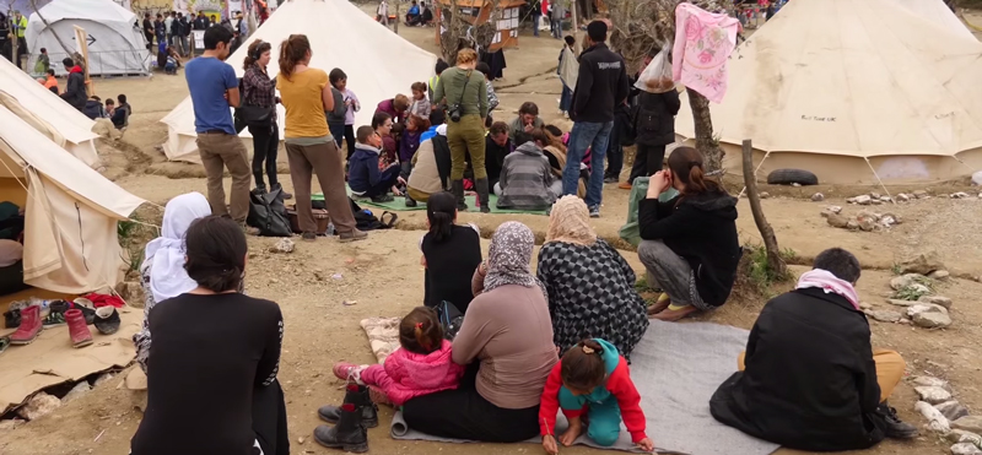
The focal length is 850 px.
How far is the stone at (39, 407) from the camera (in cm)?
433.6
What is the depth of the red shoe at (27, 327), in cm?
505.9
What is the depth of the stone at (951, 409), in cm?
412.5
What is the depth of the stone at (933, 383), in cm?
446.1
